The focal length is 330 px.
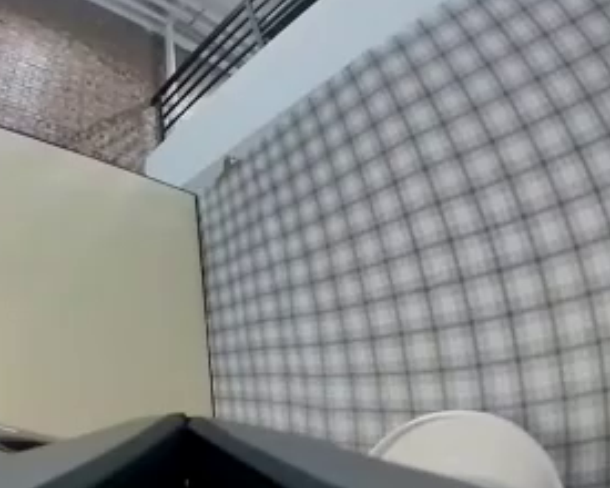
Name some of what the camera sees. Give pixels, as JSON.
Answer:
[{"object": "lid", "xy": [480, 469]}]

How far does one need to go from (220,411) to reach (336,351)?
524mm

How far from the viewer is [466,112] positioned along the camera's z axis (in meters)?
0.634

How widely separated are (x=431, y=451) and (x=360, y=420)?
0.324 m

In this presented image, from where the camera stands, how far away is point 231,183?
42.25 inches

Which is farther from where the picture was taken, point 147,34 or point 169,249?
point 147,34

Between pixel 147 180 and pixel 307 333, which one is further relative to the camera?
pixel 147 180

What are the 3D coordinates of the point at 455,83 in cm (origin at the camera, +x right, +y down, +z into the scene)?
(30.6, -30.3, 64.7)

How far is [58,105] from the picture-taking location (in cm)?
191.2

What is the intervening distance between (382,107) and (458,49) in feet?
0.632

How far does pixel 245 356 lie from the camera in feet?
3.181

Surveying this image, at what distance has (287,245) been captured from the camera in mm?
901

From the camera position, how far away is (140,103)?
2.579m

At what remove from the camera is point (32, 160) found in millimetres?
744

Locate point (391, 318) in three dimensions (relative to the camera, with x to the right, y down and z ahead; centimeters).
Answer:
(17.8, 14.6, 70.0)

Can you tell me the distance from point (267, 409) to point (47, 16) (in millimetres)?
3327

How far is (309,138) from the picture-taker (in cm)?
86.9

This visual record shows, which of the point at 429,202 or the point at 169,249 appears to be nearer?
the point at 429,202
